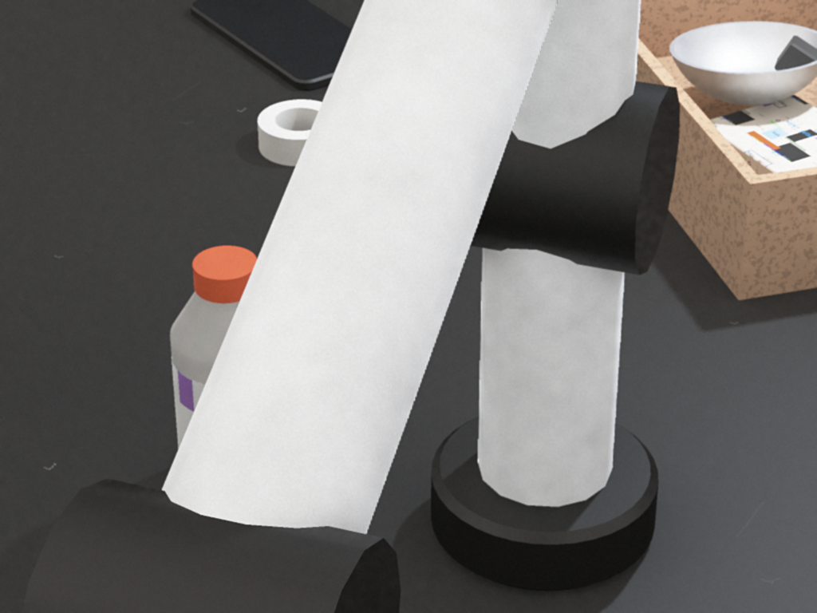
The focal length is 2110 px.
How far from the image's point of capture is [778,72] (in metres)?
1.28

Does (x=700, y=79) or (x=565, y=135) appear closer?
(x=565, y=135)

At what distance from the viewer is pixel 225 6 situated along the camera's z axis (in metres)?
1.49

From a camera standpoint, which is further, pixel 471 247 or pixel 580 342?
pixel 471 247

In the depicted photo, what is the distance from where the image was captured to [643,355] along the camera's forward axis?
1.14m

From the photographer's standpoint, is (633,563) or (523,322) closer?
(523,322)

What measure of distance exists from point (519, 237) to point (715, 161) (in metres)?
0.33

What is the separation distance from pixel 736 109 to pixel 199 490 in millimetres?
821

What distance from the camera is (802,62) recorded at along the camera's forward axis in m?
1.31

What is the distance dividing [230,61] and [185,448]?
0.83 meters

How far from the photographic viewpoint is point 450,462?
1.00m

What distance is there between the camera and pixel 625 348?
1.15 metres

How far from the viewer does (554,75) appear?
85.4cm

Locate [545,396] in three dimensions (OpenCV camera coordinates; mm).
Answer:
(61, 40, 942)

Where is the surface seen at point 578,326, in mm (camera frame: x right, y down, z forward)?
(74, 9, 923)

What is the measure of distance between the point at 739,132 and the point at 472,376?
277mm

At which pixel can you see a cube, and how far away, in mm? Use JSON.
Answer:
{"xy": [795, 54], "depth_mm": 1310}

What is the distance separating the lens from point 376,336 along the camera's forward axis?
2.118 ft
